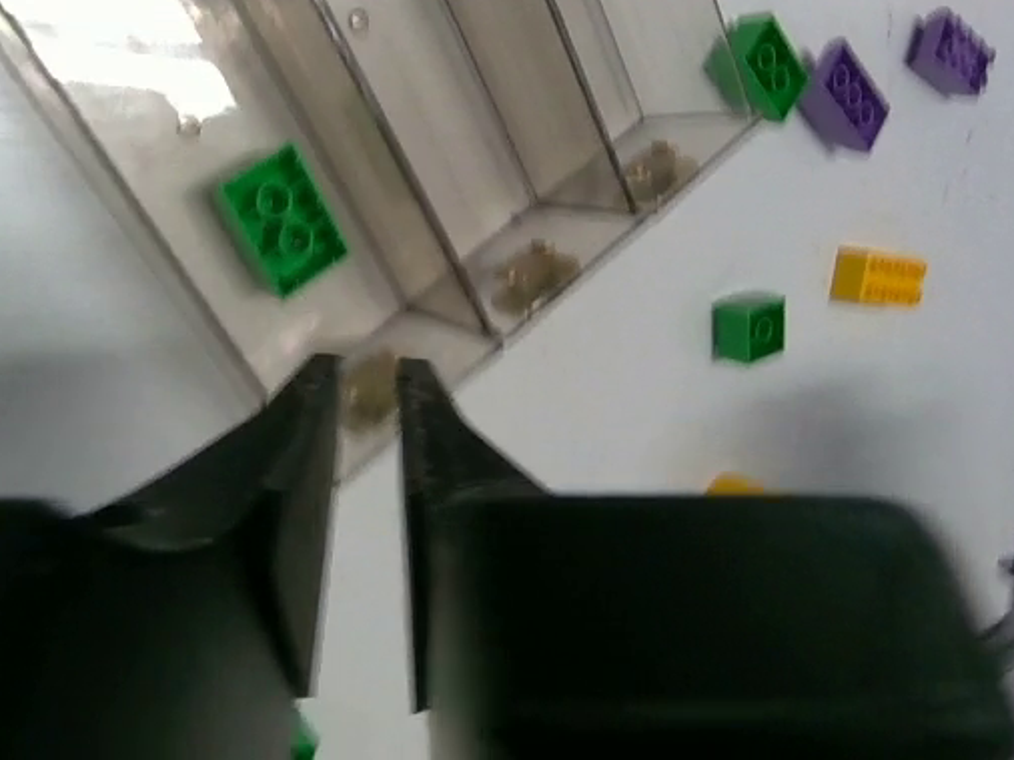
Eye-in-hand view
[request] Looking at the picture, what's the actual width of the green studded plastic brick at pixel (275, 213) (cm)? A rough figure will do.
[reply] 4 cm
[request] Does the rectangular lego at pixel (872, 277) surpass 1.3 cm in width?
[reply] Yes
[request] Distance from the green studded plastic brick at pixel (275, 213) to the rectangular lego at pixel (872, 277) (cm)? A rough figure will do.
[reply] 38 cm
